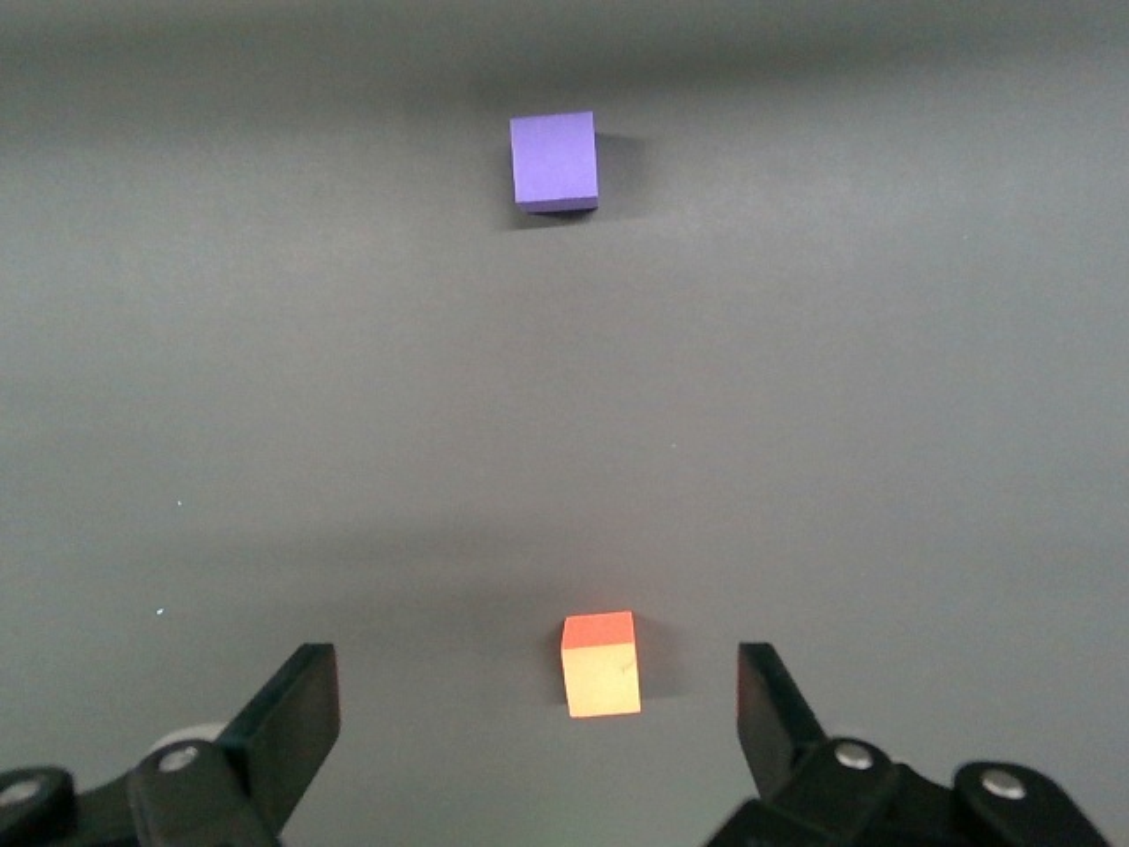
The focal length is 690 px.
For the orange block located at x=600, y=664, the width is 6.5 centimeters.
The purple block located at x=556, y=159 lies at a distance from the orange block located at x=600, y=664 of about 40.3 centimeters.
